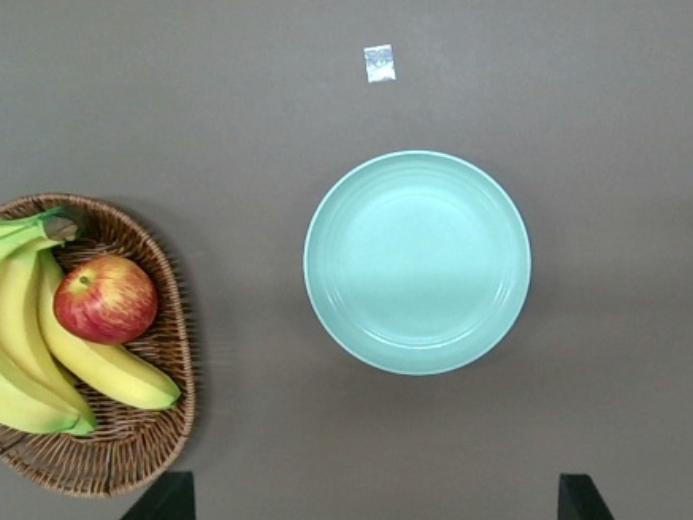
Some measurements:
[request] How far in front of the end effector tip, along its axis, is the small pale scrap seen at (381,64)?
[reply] The small pale scrap seen at (381,64): 0.387 meters.
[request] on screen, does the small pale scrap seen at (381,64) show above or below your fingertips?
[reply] In the image, the small pale scrap seen at (381,64) is above the fingertips.
